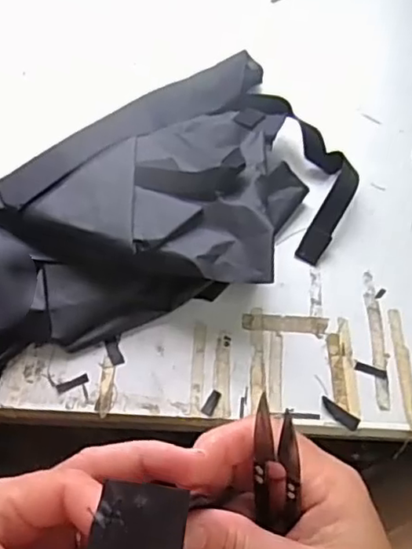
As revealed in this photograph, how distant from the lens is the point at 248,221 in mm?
481

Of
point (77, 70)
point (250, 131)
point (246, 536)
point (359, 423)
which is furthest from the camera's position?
point (77, 70)

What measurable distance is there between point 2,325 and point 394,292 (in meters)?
0.32

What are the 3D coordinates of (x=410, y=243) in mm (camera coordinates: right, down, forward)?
(177, -26, 548)

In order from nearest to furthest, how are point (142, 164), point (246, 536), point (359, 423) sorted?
point (246, 536)
point (359, 423)
point (142, 164)

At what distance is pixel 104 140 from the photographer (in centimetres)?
53.5

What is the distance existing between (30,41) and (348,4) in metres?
0.36

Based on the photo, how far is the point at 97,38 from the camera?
26.75 inches

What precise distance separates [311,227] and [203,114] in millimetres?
142

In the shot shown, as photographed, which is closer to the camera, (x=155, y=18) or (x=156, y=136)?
(x=156, y=136)

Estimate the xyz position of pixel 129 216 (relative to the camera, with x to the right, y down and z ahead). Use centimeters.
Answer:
(-6.0, -4.5, 47.5)

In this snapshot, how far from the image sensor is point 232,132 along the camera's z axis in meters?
0.56

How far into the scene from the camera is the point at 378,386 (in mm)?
477

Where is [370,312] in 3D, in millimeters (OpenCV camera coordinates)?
(135, 32, 512)

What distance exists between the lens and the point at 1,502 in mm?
228

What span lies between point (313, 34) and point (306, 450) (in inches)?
21.74

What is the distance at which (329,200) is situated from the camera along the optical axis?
0.54 m

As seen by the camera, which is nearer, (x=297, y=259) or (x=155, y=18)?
(x=297, y=259)

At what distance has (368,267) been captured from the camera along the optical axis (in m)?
0.53

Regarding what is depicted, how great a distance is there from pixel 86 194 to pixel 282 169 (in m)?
0.18

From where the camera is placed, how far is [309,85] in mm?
653

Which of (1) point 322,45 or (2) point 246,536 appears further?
(1) point 322,45

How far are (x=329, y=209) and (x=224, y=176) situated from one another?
3.89 inches
